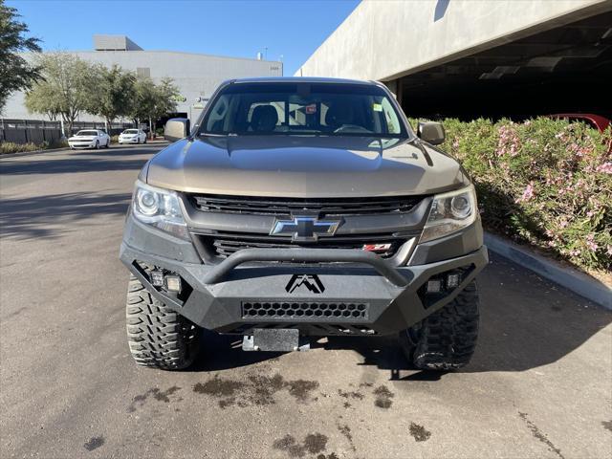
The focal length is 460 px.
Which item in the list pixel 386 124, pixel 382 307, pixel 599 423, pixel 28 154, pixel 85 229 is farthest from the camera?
pixel 28 154

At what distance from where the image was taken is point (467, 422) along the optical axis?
2.63 meters

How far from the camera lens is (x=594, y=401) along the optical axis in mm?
2883

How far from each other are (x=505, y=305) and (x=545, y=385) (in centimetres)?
135

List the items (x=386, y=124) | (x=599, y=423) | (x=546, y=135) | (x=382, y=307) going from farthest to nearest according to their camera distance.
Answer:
(x=546, y=135) > (x=386, y=124) > (x=599, y=423) > (x=382, y=307)

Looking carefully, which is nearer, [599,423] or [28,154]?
[599,423]

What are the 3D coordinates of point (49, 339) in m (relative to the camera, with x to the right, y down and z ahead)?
(-1.99, 0.86, 3.54)

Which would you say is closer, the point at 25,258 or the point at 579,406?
the point at 579,406

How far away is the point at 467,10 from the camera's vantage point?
11.0m

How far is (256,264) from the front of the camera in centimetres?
227

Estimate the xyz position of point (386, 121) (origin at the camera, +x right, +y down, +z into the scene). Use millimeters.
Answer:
(657, -875, 3715)

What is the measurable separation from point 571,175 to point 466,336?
325cm

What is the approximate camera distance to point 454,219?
2.44 meters

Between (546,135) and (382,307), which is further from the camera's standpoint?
(546,135)

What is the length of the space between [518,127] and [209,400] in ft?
17.3

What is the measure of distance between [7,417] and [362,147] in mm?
2620

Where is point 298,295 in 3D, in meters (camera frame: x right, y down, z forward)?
(-0.03, 0.32, 2.22)

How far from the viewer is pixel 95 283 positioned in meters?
4.75

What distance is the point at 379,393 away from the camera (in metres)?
2.90

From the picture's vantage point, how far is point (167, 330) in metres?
2.68

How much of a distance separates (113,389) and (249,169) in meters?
1.70

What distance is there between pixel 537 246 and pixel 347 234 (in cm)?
424

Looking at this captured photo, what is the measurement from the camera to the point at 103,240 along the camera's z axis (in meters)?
6.44
